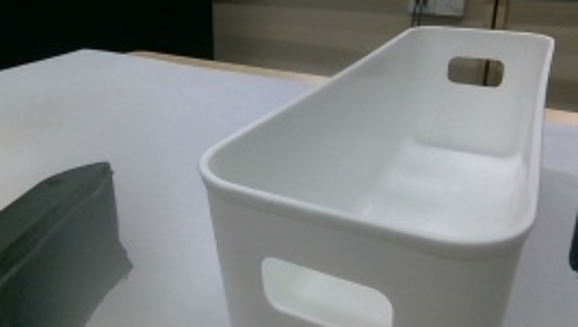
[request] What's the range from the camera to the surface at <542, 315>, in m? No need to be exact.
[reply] The camera is 0.22 meters from the surface at <542, 315>.
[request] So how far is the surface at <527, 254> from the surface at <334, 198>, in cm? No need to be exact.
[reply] They're about 11 centimeters apart.
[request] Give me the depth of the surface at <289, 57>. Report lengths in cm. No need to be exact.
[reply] The camera is 180 centimeters from the surface at <289, 57>.
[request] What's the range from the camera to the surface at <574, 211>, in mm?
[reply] Depth: 296 millimeters.
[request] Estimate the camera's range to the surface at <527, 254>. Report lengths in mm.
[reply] The camera is 259 millimeters from the surface at <527, 254>.
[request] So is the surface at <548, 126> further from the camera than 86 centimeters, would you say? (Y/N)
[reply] N.
